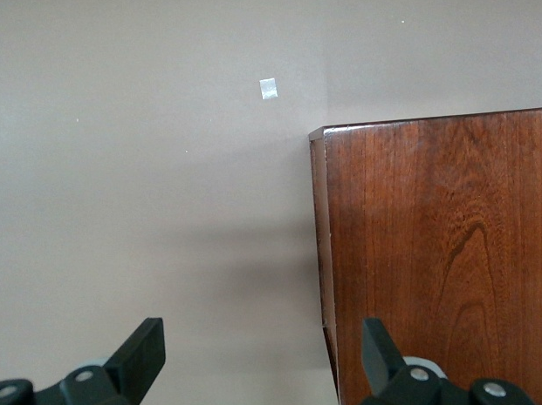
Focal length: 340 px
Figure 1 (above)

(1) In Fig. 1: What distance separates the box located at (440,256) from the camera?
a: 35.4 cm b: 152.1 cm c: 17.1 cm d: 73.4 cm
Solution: a
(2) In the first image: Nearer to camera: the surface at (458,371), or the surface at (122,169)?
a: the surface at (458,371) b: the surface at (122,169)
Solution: a
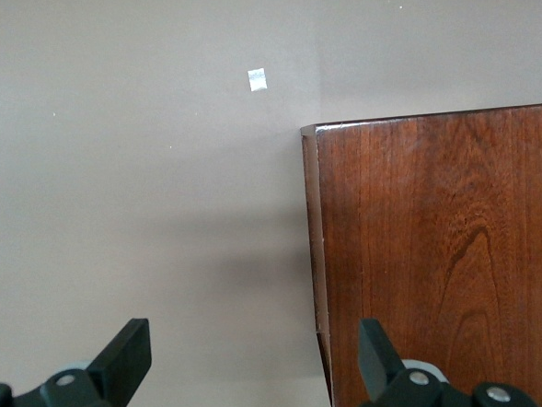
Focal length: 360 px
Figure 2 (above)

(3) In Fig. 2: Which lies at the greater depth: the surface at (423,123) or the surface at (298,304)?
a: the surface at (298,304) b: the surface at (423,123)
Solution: a
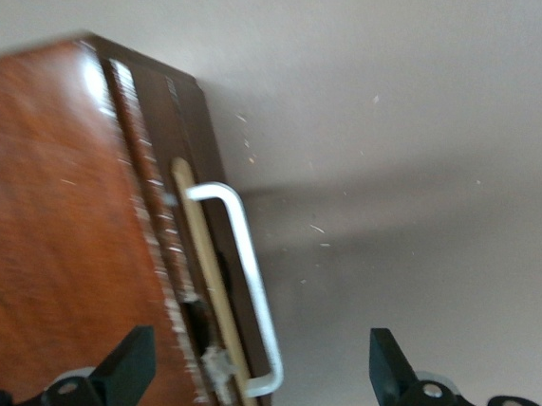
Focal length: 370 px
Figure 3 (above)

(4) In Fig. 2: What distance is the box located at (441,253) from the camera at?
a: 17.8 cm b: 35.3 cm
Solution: b
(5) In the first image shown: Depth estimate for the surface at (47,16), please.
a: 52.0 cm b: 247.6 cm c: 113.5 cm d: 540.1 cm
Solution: a
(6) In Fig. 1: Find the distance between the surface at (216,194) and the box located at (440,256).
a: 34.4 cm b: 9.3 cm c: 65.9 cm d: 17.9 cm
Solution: a
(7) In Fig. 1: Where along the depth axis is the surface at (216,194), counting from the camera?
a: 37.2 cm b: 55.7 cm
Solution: b
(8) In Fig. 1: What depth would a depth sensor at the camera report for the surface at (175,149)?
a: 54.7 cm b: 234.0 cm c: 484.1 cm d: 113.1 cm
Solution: a
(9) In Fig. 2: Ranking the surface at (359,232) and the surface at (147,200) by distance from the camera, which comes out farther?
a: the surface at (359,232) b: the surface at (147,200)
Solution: b
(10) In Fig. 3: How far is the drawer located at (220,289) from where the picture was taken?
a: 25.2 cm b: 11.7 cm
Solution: a
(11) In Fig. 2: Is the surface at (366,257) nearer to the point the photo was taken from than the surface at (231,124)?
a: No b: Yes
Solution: b
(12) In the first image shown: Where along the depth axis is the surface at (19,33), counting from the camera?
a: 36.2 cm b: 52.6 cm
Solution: b
